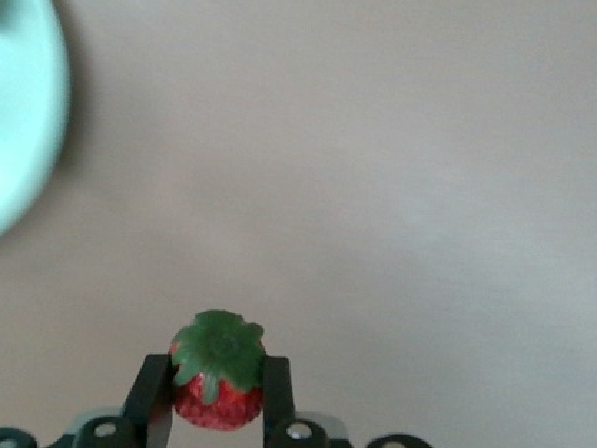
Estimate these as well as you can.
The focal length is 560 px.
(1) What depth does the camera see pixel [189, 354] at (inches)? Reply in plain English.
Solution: The camera is separated from pixel [189, 354] by 6.0 inches.
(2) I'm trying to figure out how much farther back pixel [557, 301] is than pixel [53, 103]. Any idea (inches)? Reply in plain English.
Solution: In this image, pixel [557, 301] is behind pixel [53, 103] by roughly 3.4 inches.
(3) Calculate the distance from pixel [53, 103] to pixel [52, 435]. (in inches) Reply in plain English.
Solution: Pixel [52, 435] lies at a distance from pixel [53, 103] of about 8.1 inches.
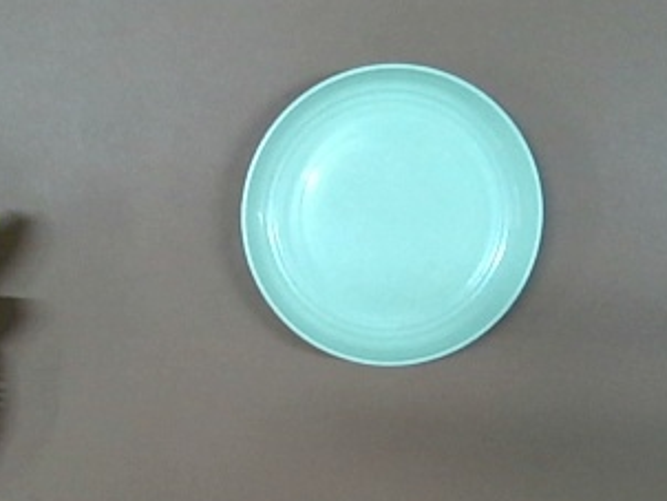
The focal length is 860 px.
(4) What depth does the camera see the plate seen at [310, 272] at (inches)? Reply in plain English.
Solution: The camera is separated from the plate seen at [310, 272] by 23.3 inches.
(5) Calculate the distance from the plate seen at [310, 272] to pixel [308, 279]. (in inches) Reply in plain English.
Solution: Pixel [308, 279] lies at a distance from the plate seen at [310, 272] of about 0.2 inches.
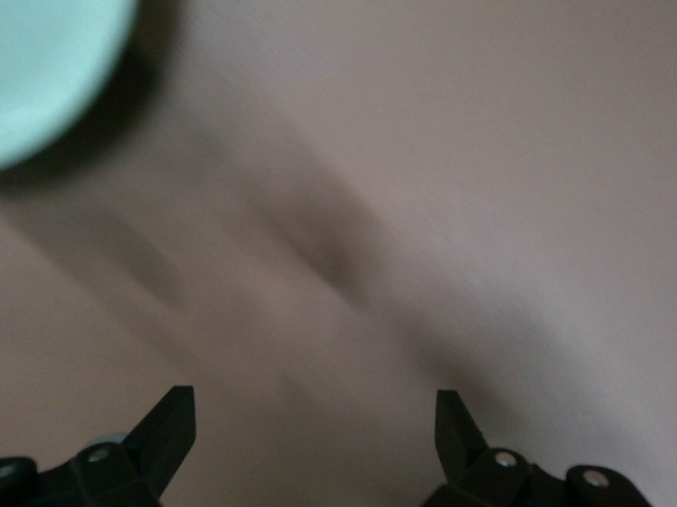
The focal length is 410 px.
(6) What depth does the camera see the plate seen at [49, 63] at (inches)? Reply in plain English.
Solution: The camera is separated from the plate seen at [49, 63] by 6.5 inches.
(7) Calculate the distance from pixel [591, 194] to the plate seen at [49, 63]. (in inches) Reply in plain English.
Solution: The plate seen at [49, 63] lies at a distance from pixel [591, 194] of about 9.7 inches.
